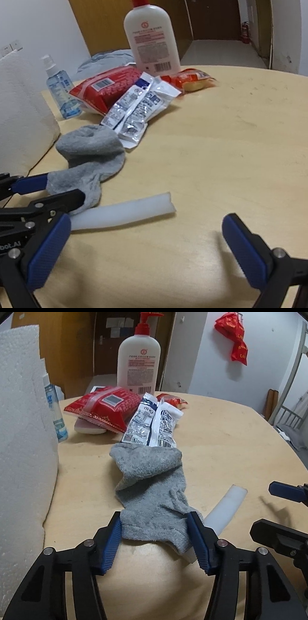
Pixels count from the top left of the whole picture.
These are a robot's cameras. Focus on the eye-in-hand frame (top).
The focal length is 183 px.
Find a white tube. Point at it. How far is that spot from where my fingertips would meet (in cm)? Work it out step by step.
Where the fingertips would meet: at (147, 211), depth ≈ 12.9 cm
White tube: at (125, 212), depth ≈ 14.7 cm
Forward = object depth − fingertip depth = 14.7 − 12.9 = 1.8 cm
Right of the fingertips ≈ -1.8 cm
Down from the fingertips ≈ 0.5 cm
Straight-line distance = √(forward² + right² + down²) = √(1.8² + (-1.8)² + 0.5²) = 2.6 cm
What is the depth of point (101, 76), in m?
0.261
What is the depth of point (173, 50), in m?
0.267
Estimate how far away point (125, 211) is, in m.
0.148
